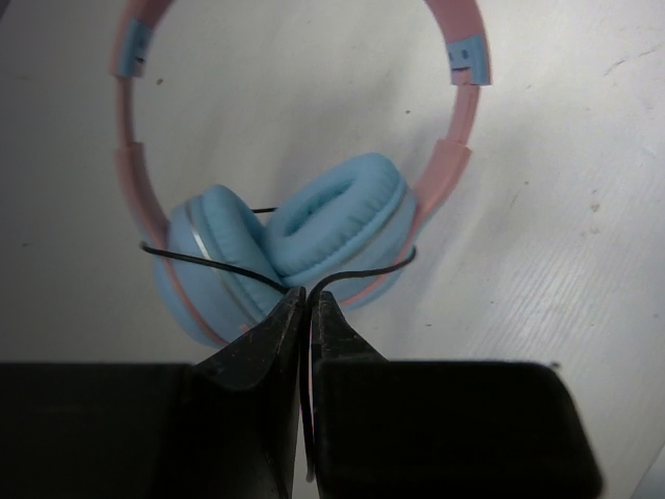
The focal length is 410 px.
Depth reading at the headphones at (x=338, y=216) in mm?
216 millimetres
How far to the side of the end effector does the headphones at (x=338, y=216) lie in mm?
right by 12 millimetres
